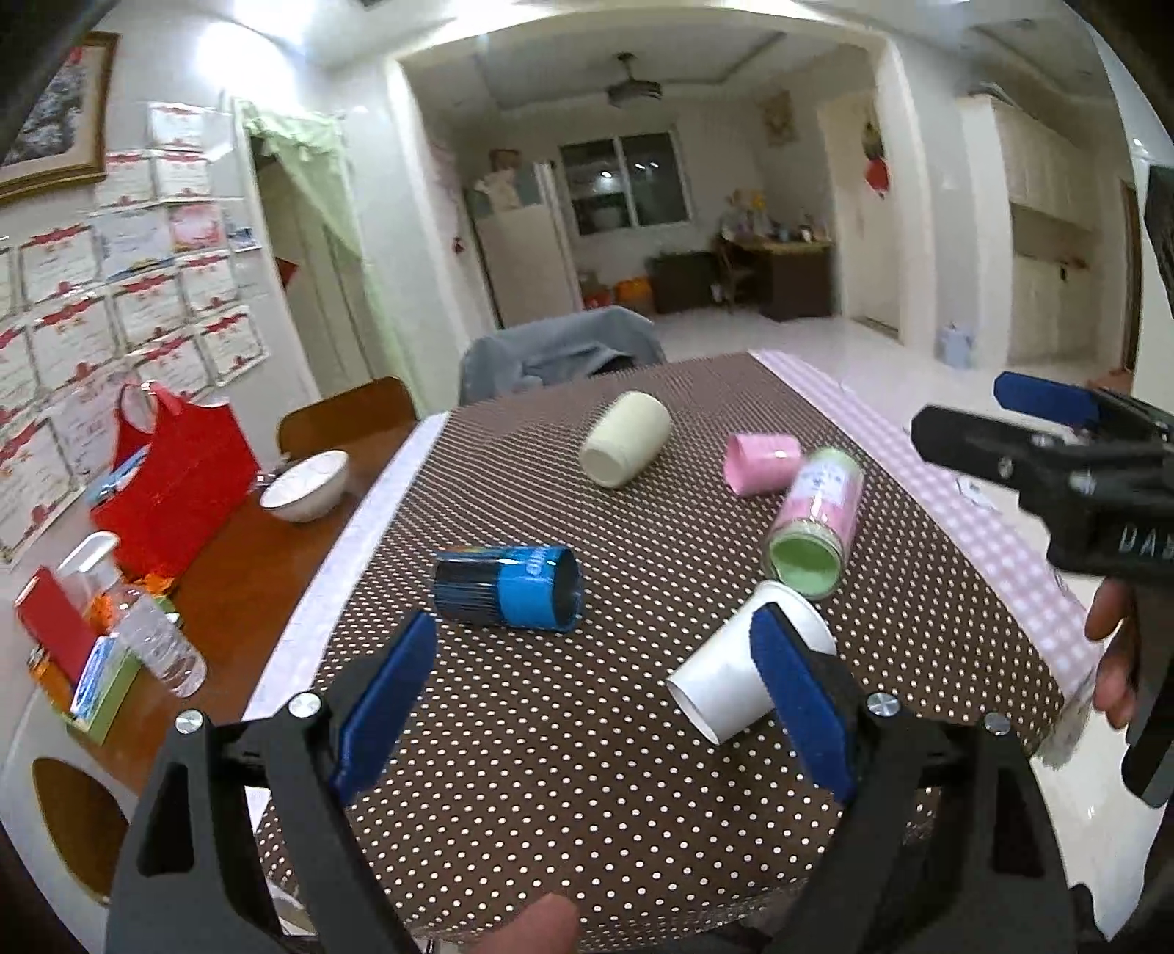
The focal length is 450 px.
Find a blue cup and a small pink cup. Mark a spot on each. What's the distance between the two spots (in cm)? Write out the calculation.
Blue cup: pixel (523, 588), depth: about 31.9 cm
Small pink cup: pixel (760, 461), depth: about 41.0 cm
Offset across the image: about 23.2 cm
Depth offset = 41.0 - 31.9 = 9.1 cm
Distance = sqrt(offset across the image^2 + depth offset^2) = sqrt(23.2^2 + 9.1^2) = 24.9 cm
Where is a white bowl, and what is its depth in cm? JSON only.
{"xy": [312, 494], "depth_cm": 58.4}
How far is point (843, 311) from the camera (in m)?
3.375
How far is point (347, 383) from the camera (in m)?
2.188
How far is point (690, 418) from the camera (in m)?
0.620
